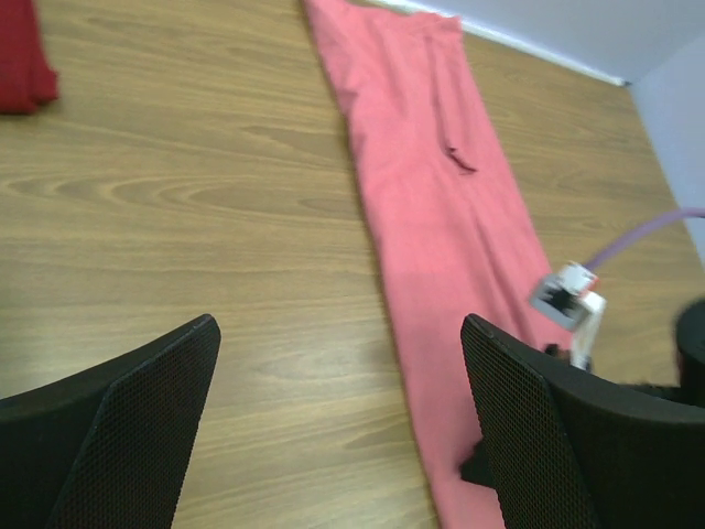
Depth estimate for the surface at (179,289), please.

32.6 cm

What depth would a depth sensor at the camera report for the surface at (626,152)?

71.9 cm

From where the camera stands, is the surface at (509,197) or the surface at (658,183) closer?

the surface at (509,197)

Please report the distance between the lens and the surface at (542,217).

55.3 cm

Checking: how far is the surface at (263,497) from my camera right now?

30.2 cm

